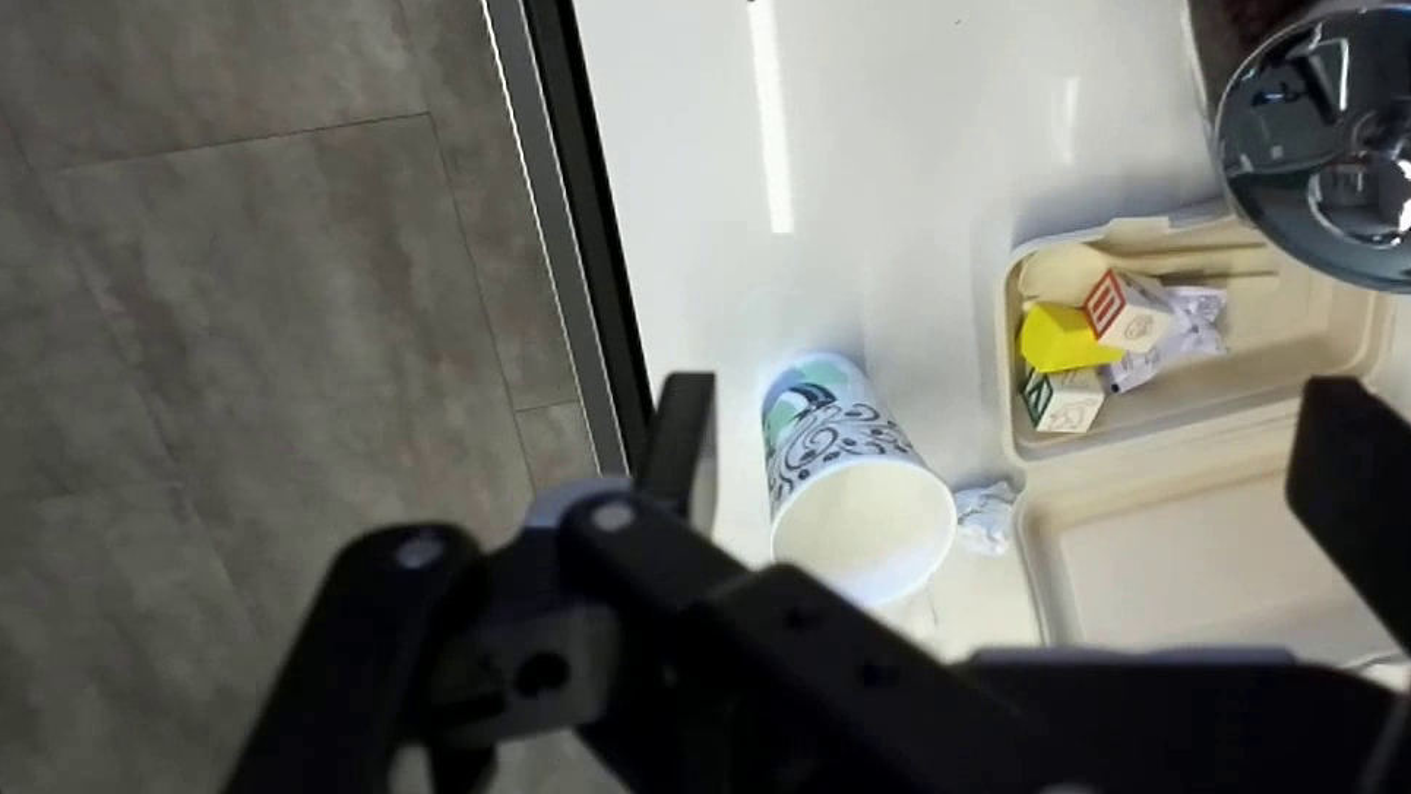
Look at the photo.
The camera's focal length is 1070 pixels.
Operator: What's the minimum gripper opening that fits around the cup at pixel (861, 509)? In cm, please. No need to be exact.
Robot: 8 cm
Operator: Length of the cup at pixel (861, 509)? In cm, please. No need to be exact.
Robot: 12 cm
